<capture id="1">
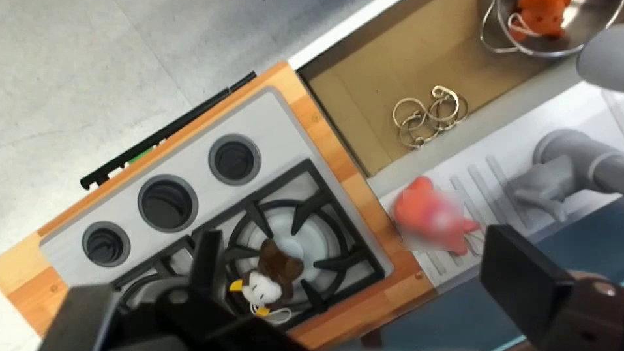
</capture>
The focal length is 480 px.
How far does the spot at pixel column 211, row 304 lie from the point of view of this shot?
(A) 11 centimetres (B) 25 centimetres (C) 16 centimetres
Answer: A
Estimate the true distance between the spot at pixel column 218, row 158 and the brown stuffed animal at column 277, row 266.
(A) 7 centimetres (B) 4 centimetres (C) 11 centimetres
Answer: C
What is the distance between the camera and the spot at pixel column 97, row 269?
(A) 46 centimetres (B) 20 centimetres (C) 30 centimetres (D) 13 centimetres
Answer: A
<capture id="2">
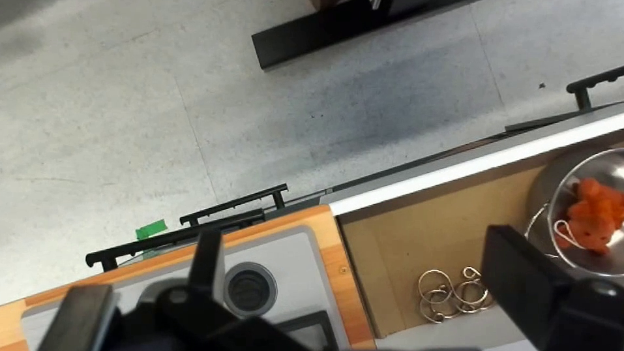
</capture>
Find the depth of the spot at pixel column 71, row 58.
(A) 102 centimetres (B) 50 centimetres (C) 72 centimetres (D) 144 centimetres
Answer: A
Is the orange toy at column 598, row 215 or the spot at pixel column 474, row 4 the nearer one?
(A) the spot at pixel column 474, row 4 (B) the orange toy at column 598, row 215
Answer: B
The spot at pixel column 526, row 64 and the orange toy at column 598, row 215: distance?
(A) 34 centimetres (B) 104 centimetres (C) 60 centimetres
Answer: C
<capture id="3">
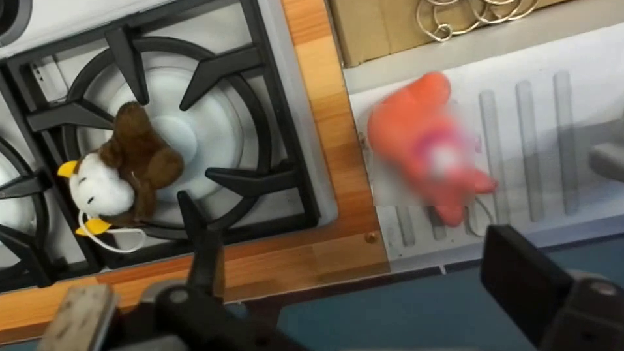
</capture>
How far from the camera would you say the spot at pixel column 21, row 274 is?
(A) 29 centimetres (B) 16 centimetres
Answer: A
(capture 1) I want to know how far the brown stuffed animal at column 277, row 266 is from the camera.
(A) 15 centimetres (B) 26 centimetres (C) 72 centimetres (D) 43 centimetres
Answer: D
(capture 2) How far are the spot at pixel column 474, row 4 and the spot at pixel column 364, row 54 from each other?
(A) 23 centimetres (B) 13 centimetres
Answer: A
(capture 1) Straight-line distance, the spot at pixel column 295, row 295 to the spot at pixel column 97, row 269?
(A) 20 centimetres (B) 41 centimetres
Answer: A
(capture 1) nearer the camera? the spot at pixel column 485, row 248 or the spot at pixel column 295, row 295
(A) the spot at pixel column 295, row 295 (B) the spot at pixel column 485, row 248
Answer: B
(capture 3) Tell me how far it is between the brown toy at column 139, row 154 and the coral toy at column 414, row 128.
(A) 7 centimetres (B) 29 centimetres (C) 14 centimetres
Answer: C
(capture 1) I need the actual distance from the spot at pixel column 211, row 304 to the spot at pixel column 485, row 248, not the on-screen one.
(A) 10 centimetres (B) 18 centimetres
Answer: A
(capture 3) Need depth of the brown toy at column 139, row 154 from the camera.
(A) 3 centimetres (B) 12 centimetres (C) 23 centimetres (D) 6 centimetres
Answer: C
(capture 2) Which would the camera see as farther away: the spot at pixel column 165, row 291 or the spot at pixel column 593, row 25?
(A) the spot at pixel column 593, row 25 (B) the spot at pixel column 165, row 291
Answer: A
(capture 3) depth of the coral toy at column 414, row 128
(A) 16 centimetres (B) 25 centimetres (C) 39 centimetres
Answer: B
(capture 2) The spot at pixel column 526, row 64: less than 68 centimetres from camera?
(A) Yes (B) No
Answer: B
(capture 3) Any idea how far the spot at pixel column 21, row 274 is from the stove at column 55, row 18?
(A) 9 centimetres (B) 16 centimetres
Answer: B
